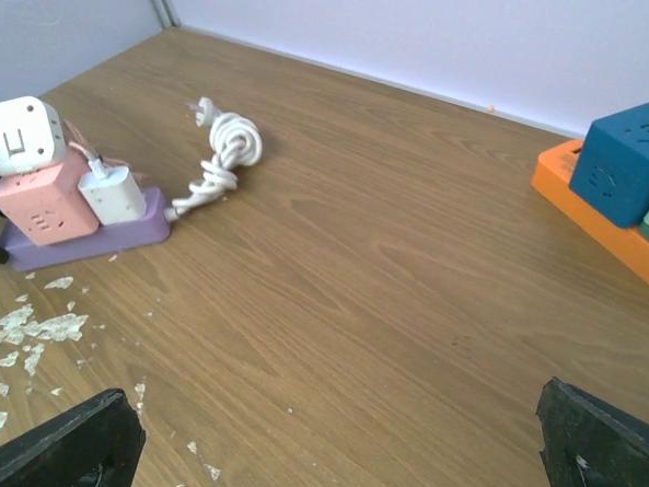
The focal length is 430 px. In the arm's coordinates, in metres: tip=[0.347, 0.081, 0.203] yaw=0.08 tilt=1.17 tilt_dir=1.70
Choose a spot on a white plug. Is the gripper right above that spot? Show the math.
White plug: pixel (25, 141)
Where the gripper would land: below the image
Offset right in the image ≈ -0.268 m
Offset up in the image ≈ 0.268 m
Image right, in the arm's axes = (cos(yaw), sin(yaw)) = (cos(0.08), sin(0.08)) = (0.997, 0.080)
Image up, in the arm's axes = (-sin(yaw), cos(yaw)) = (-0.080, 0.997)
Move = offset right × image right + offset up × image up = -0.268 × (0.997, 0.080) + 0.268 × (-0.080, 0.997) = (-0.289, 0.246) m
Goal = tip + move = (0.347, 0.081) + (-0.289, 0.246) = (0.058, 0.327) m
Distance to move = √((-0.289)² + 0.246²) = 0.380 m
Lined up (within 0.02 m)? 0.380 ≥ 0.02, so no
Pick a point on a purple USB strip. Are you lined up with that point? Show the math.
Purple USB strip: pixel (152, 229)
Where the gripper would land: below the image
Offset right in the image ≈ -0.200 m
Offset up in the image ≈ 0.256 m
Image right, in the arm's axes = (cos(yaw), sin(yaw)) = (cos(0.08), sin(0.08)) = (0.997, 0.080)
Image up, in the arm's axes = (-sin(yaw), cos(yaw)) = (-0.080, 0.997)
Move = offset right × image right + offset up × image up = -0.200 × (0.997, 0.080) + 0.256 × (-0.080, 0.997) = (-0.220, 0.239) m
Goal = tip + move = (0.347, 0.081) + (-0.220, 0.239) = (0.127, 0.320) m
Distance to move = √((-0.220)² + 0.239²) = 0.325 m
Lined up (within 0.02 m)? 0.325 ≥ 0.02, so no
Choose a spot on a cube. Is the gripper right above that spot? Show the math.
Cube: pixel (634, 152)
Where the gripper would land: below the image
Offset right in the image ≈ 0.185 m
Offset up in the image ≈ 0.199 m
Image right, in the arm's axes = (cos(yaw), sin(yaw)) = (cos(0.08), sin(0.08)) = (0.997, 0.080)
Image up, in the arm's axes = (-sin(yaw), cos(yaw)) = (-0.080, 0.997)
Move = offset right × image right + offset up × image up = 0.185 × (0.997, 0.080) + 0.199 × (-0.080, 0.997) = (0.169, 0.213) m
Goal = tip + move = (0.347, 0.081) + (0.169, 0.213) = (0.516, 0.294) m
Distance to move = √(0.169² + 0.213²) = 0.272 m
Lined up (within 0.02 m)? 0.272 ≥ 0.02, so no
